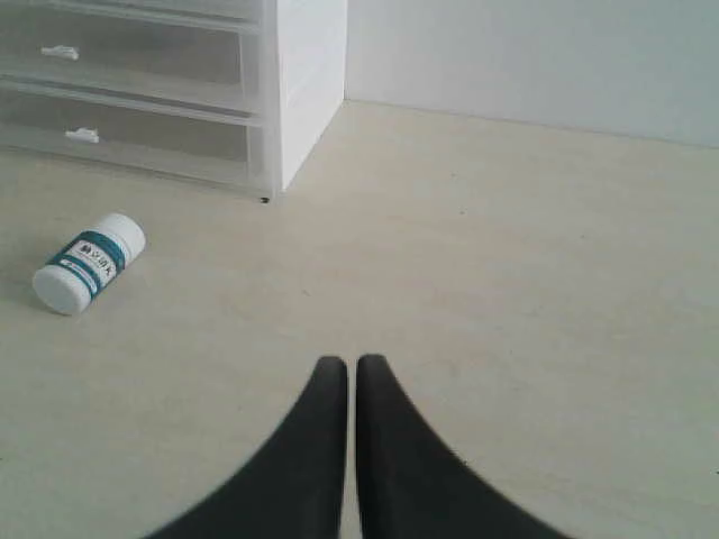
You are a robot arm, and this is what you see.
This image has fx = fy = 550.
Input: how far is the bottle away from the gripper tips
A rough figure will do.
Output: Approximately 30 centimeters
